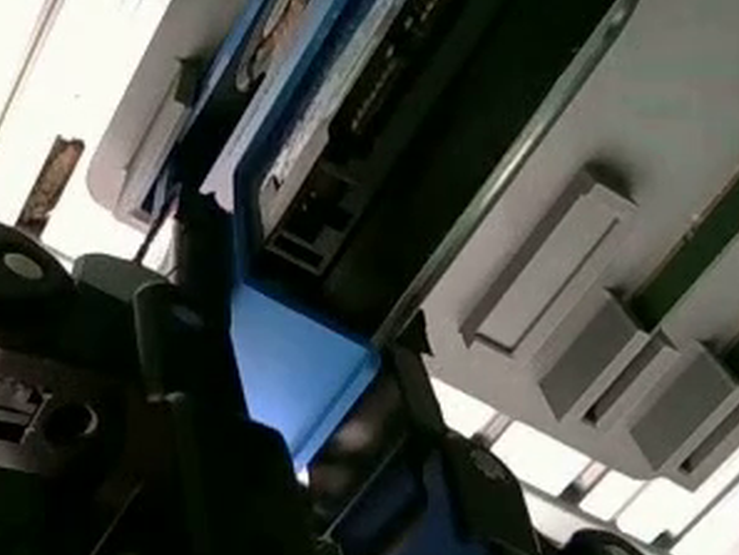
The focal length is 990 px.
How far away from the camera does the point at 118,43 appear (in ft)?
0.859

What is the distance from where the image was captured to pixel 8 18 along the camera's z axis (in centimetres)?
25.5

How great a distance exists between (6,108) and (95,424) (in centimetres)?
18.5

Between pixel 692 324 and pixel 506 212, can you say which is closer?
pixel 506 212

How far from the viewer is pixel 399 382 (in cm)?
12.9

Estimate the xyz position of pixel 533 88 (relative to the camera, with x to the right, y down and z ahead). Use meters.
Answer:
(0.018, -0.022, 0.121)

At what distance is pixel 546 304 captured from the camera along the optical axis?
29.3 cm

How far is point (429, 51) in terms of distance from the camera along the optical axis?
12.2cm

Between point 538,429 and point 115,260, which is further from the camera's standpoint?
point 538,429

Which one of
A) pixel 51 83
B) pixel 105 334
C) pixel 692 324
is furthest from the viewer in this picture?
pixel 692 324

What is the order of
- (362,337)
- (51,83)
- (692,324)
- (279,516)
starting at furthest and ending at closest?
(692,324) → (51,83) → (362,337) → (279,516)

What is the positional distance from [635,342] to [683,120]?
0.197ft

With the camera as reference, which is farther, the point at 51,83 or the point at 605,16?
the point at 51,83

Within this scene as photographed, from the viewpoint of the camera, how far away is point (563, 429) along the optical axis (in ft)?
1.047

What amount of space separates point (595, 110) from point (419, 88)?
16.5 centimetres

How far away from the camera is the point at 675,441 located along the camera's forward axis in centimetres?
30.4

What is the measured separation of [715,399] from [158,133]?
6.89 inches

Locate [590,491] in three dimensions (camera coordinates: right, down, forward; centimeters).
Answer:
(7.3, 7.3, 34.3)

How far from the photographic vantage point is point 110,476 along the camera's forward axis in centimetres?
10.0

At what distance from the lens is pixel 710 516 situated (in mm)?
352

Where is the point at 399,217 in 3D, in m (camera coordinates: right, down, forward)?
(0.003, -0.007, 0.125)

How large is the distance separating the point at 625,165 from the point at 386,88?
175mm
